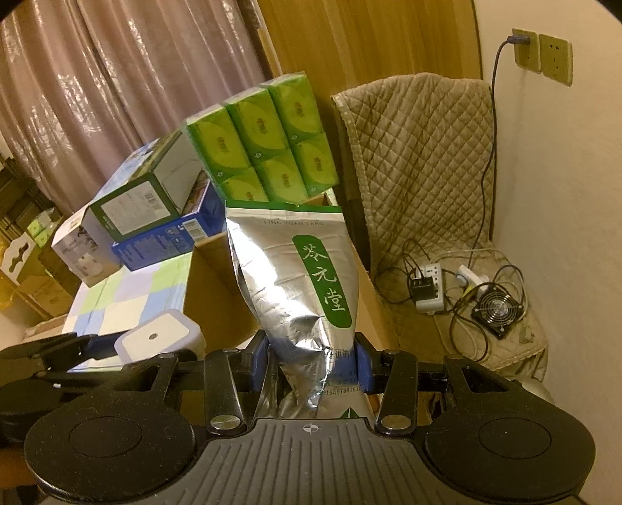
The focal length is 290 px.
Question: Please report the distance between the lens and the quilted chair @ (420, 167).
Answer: About 646 mm from the camera.

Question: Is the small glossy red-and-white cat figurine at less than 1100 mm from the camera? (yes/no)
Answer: I can't tell, because I don't see any small glossy red-and-white cat figurine.

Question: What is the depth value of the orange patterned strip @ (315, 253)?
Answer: I can't answer that: there isn't an orange patterned strip in the photo.

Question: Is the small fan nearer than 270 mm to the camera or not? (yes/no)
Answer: no

